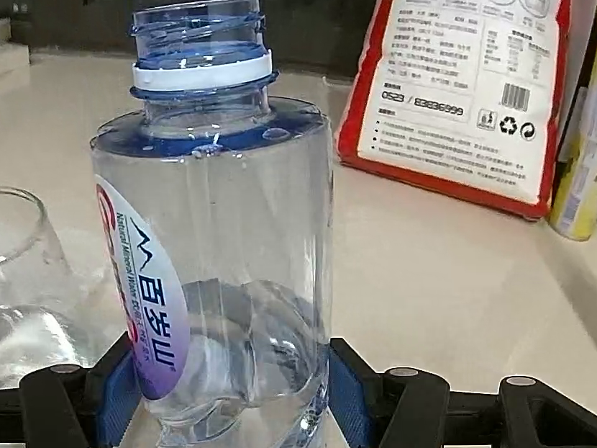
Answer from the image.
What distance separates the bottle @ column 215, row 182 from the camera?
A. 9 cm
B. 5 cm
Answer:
A
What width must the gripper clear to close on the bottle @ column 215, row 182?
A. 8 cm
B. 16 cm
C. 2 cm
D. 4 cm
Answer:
D
